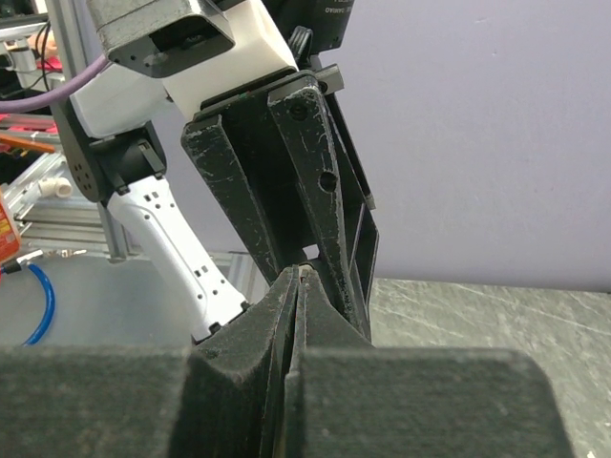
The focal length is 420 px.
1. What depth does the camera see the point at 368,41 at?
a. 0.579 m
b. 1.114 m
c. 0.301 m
a
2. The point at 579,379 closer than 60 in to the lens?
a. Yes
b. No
a
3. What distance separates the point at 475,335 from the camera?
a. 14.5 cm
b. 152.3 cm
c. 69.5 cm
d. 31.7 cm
c
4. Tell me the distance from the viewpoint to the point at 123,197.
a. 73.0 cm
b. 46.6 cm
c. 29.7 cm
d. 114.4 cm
b
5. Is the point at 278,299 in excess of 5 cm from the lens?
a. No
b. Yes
b
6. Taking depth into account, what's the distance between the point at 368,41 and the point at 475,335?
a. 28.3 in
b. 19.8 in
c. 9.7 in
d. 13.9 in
b
